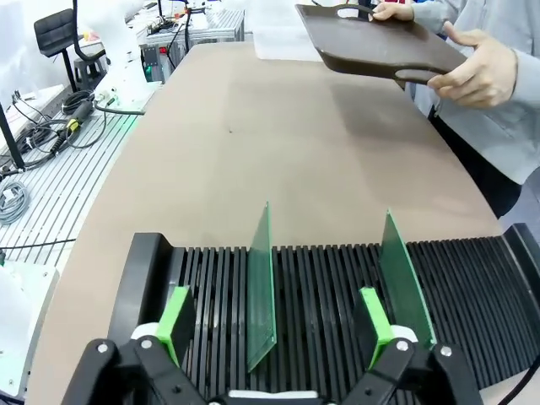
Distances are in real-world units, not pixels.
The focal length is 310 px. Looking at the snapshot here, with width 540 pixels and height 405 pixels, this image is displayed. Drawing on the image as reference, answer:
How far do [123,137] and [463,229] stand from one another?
0.807 m

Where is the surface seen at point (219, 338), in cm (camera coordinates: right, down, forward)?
(-4.3, 10.9, 24.0)

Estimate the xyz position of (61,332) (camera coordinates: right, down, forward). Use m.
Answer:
(-0.220, 0.127, 0.245)

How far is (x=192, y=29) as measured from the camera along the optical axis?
1.642m

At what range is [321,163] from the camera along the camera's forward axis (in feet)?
1.451

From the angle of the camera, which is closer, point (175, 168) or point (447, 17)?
point (175, 168)

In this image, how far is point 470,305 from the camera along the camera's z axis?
0.828ft

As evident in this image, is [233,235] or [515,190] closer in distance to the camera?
[233,235]

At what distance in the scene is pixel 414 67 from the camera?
32.5 cm

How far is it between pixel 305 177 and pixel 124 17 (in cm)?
75.9

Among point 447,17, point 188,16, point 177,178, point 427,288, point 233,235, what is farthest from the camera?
point 188,16

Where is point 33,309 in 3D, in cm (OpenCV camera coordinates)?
(-39.4, 16.4, 37.2)

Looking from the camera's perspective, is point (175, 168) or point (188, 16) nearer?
point (175, 168)

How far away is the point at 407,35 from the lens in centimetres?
48.9

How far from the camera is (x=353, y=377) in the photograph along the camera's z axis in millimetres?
213

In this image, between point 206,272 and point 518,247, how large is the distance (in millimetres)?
375

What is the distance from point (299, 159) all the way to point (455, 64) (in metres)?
0.307

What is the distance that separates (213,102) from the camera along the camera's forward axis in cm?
58.7

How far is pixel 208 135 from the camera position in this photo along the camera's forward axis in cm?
49.4

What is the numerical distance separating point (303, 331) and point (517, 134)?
0.523 m

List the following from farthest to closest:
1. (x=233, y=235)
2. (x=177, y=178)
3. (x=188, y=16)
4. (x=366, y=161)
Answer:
(x=188, y=16), (x=366, y=161), (x=177, y=178), (x=233, y=235)

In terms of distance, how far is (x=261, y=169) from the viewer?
430 millimetres

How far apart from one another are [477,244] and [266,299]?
0.902 feet
